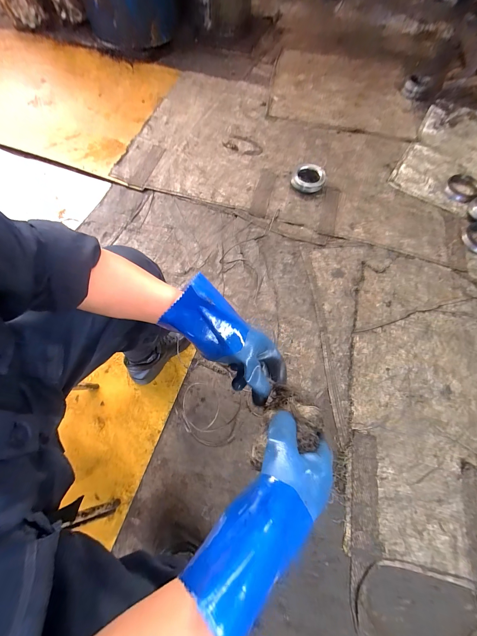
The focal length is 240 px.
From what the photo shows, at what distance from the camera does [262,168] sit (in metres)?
1.166

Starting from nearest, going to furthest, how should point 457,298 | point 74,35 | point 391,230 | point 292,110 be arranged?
point 457,298, point 391,230, point 292,110, point 74,35

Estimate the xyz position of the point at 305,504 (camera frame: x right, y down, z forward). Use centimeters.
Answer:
(6.8, 19.0, 24.9)

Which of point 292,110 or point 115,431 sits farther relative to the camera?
point 292,110

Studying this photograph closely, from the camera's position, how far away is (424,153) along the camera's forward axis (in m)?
1.243

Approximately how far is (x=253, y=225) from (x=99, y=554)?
102.9cm

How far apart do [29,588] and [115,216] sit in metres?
1.106

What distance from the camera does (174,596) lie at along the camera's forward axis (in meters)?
0.227

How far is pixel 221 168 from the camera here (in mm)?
1152

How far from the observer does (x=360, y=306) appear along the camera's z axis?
0.912 m

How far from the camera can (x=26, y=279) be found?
247mm

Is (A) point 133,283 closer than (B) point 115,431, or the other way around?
(A) point 133,283

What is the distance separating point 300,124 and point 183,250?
1.097 metres

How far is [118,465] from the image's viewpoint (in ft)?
2.237

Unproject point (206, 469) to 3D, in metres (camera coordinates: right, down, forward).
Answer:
(-0.091, 0.433, 0.701)

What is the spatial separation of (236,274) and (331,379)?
50.9 centimetres

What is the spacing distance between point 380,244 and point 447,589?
107.5 centimetres

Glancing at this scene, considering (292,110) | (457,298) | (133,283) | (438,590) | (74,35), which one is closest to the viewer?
(133,283)

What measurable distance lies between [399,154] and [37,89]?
6.551 ft

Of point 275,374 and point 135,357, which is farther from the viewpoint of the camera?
point 135,357

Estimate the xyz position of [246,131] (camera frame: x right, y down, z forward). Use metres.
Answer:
(0.044, -0.976, 1.277)

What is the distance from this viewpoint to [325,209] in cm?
108.1

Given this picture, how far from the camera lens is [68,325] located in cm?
38.4
